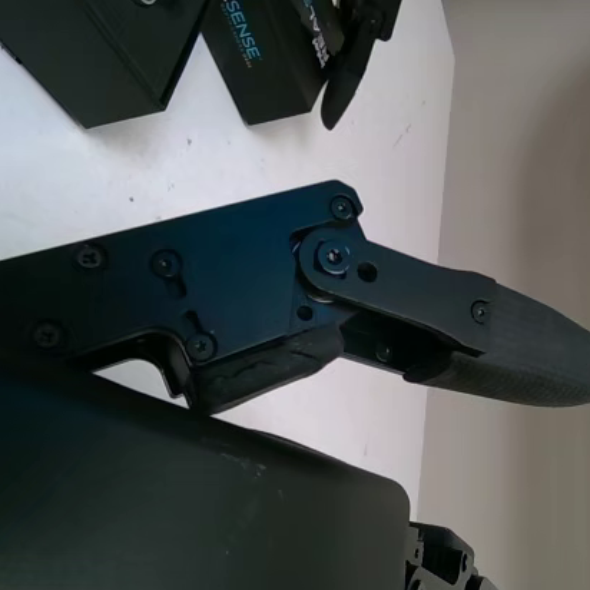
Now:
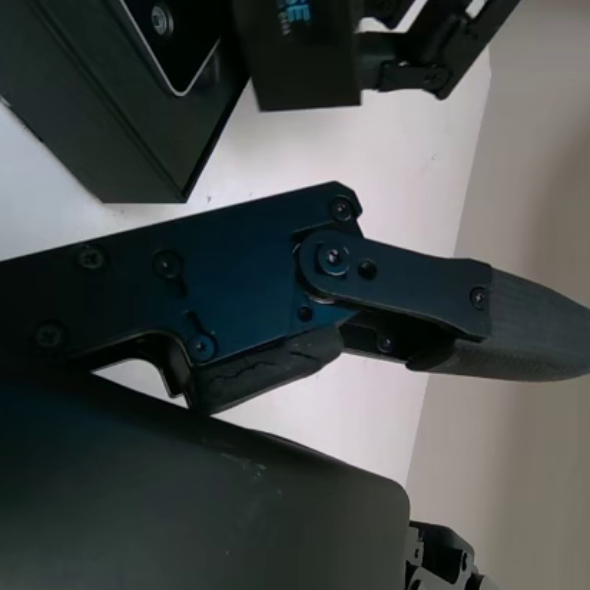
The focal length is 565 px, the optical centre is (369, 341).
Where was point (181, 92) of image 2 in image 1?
[150, 1]
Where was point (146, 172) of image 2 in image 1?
[124, 82]
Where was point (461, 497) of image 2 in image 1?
[473, 463]
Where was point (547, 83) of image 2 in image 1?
[513, 60]
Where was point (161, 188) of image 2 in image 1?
[140, 98]
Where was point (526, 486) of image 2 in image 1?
[535, 443]
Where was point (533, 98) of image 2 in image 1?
[501, 75]
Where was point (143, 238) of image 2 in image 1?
on the gripper
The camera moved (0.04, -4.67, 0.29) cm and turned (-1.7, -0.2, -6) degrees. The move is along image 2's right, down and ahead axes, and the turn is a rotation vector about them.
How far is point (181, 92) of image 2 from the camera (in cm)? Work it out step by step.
In image 1: (150, 1)
Lens distortion: small
With the camera's turn undone = (150, 1) rotated by (1.7, 0.2, 6) degrees = (186, -43)
Parallax in y = -43 - 92 = -135 px
Pixels from centre = -43 - 341 = -384 px
Depth = (focal length * move down - pixels from centre * move ahead) / parallax = (565 * (-4.67) - (-384) * 0.29) / (-135) = (-2638.55 - (-111.36)) / (-135) = -2527.19 / (-135) = 18.7 cm
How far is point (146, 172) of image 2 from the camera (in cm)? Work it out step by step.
In image 1: (124, 82)
Lens distortion: small
With the camera's turn undone = (124, 82) rotated by (1.7, 0.2, 6) degrees = (152, 37)
Parallax in y = 37 - 172 = -135 px
Pixels from centre = 37 - 341 = -304 px
Depth = (focal length * move down - pixels from centre * move ahead) / parallax = (565 * (-4.67) - (-304) * 0.29) / (-135) = (-2638.55 - (-88.16)) / (-135) = -2550.39 / (-135) = 18.9 cm
